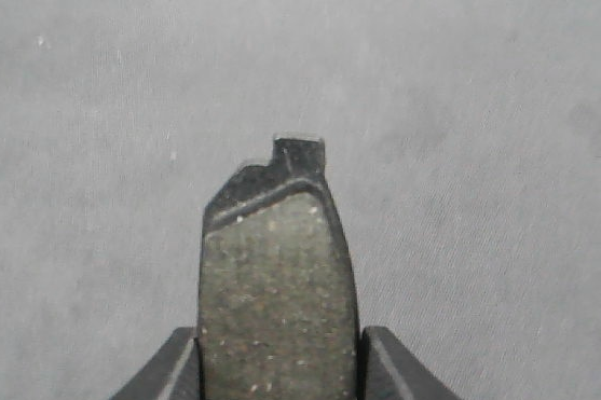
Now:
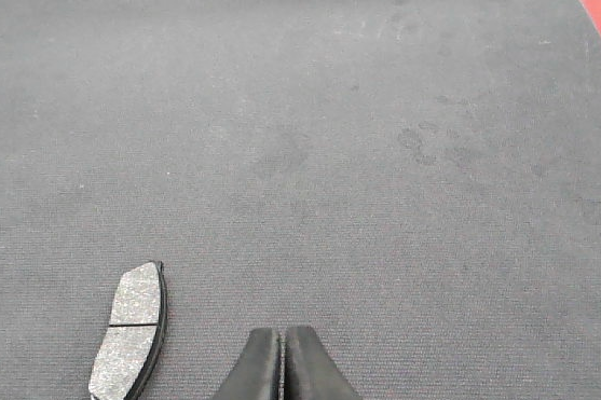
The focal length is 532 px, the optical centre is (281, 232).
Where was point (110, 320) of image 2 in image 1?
hidden
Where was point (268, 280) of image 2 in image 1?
[394, 305]
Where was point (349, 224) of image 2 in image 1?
[499, 238]
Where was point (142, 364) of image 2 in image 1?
out of view
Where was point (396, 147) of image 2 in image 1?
[566, 130]
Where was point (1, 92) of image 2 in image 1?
[79, 21]
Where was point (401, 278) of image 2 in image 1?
[567, 321]
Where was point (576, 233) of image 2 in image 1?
out of view
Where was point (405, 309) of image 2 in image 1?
[569, 366]
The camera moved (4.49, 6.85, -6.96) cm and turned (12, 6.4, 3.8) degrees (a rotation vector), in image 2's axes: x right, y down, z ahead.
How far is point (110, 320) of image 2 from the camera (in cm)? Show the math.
Match in image 1: hidden, so can't triangulate
Estimated depth ≈ 34.2 cm
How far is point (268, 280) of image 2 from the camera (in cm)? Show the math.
Match in image 1: (394, 305)
Lens distortion: small
Corrected for the turn = (394, 305) rotated by (-12, -6.4, -3.8) degrees = (346, 415)
Parallax in y = 415 - 280 = 135 px
Pixels from centre = 415 - 232 = 183 px
Depth = (focal length × move down - pixels from centre × move ahead) / parallax = (532 × 6.85 - 183 × (-6.96)) / 135 = (3644.2 - (-1273.68)) / 135 = 4917.88 / 135 = 36.4 cm
